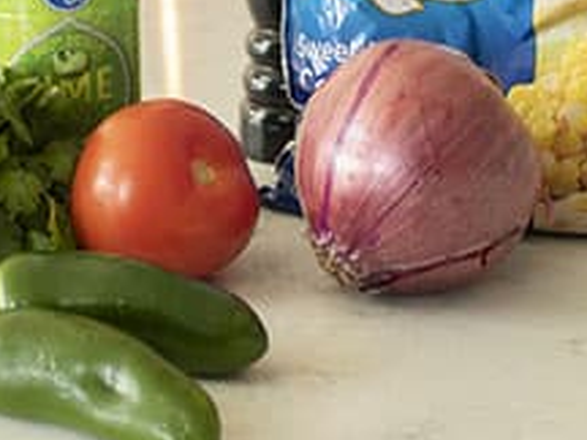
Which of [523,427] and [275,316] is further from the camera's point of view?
[275,316]

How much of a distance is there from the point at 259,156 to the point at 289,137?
0.9 inches

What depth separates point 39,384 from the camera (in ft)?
1.65

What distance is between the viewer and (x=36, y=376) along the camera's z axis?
0.50 metres

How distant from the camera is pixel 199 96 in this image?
3.32 ft

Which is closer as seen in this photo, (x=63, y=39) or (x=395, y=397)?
(x=395, y=397)

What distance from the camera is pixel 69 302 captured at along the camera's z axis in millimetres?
547

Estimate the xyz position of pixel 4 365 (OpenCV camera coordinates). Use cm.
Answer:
(-11, 6, 51)

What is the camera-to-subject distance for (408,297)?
2.13 ft

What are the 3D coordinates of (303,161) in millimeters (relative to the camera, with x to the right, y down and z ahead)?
(4, -28, 645)

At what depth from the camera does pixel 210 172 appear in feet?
2.07

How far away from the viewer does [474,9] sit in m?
0.72

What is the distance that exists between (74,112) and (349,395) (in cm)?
23

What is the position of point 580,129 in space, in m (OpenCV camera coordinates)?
(0.15, -0.05, 0.71)

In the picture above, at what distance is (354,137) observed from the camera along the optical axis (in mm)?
617

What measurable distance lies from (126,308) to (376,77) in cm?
17

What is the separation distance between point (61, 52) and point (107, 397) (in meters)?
0.26

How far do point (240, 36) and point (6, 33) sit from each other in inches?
22.6

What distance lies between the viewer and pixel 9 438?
0.51m

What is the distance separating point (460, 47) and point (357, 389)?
0.80 ft
